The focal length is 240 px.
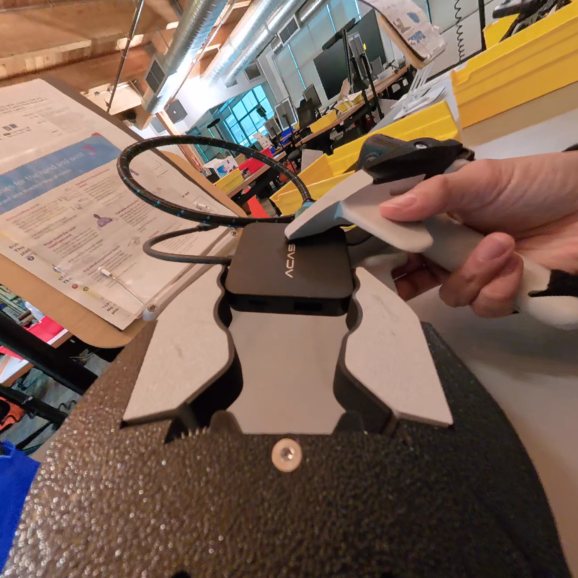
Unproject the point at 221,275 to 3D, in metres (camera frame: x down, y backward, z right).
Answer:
(-0.006, -0.114, -0.032)

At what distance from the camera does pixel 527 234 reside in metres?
0.139

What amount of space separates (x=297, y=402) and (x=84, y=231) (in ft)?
1.253

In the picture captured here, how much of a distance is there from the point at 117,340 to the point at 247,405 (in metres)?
0.200

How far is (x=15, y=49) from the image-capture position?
2818 mm

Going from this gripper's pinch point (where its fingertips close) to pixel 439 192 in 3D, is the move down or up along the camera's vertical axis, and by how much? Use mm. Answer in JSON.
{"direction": "up", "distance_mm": 36}

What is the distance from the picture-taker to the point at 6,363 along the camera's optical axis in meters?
1.400

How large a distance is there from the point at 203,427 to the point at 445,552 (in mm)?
57

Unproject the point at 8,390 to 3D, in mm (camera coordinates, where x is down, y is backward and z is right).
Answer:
(461, -1104, -1278)

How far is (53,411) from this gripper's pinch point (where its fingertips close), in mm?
1999

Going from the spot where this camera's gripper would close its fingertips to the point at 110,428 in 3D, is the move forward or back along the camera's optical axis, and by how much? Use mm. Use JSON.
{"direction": "back", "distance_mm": 86}

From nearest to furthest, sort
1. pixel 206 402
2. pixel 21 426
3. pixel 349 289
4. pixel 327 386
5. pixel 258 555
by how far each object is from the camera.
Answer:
1. pixel 258 555
2. pixel 206 402
3. pixel 349 289
4. pixel 327 386
5. pixel 21 426

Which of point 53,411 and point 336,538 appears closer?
point 336,538

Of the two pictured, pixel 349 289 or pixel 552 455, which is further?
pixel 552 455

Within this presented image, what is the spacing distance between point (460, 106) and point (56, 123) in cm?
79.1

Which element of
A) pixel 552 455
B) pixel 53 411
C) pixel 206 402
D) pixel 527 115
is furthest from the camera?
pixel 53 411

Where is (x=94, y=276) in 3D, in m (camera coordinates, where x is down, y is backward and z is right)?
(-0.017, -0.337, -0.270)

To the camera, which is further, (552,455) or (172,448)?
(552,455)

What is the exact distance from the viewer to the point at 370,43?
4479mm

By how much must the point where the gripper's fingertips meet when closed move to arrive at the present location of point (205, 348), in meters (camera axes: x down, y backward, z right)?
(0.030, 0.066, -0.026)

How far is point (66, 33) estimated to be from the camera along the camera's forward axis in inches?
121.93

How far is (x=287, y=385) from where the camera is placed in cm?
25.5

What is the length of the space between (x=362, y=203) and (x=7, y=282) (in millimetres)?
419

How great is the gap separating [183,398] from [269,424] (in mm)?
195

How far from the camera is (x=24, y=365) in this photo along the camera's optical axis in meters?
1.134

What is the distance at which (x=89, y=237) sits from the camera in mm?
353

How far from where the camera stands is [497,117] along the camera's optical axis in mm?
512
